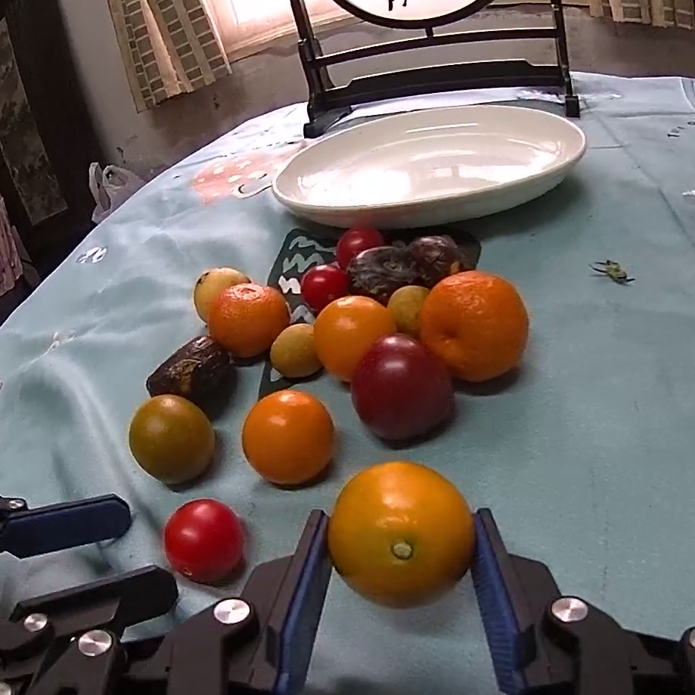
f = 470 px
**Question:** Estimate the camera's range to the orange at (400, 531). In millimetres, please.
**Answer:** Looks like 95 mm.

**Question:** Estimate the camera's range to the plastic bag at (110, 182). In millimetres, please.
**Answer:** Looks like 1024 mm.

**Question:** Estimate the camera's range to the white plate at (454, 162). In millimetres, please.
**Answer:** Looks like 363 mm.

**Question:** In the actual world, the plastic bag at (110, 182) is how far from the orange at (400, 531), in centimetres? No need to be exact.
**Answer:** It comes to 141 cm.

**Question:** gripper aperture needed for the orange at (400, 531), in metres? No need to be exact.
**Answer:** It measures about 0.03 m.

